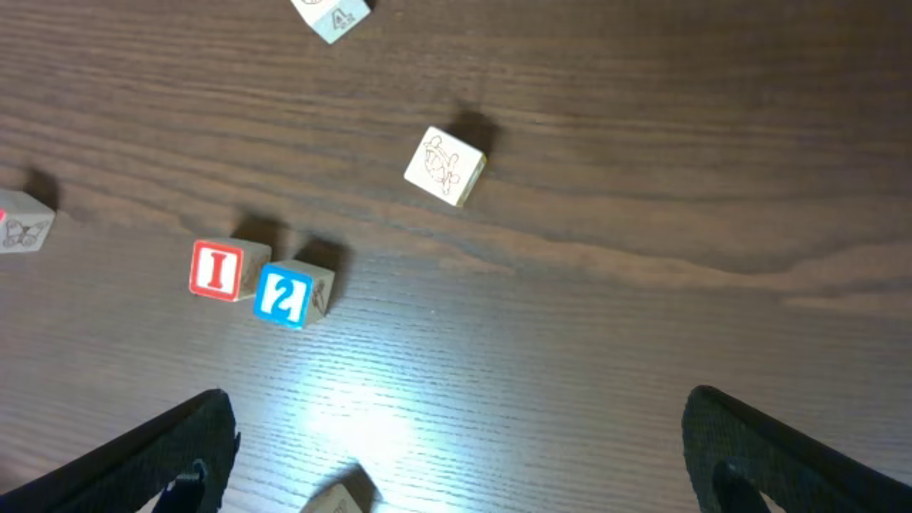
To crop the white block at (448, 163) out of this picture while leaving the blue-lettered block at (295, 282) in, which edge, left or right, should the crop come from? Right.
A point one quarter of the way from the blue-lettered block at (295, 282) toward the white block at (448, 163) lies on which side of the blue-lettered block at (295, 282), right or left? Right.
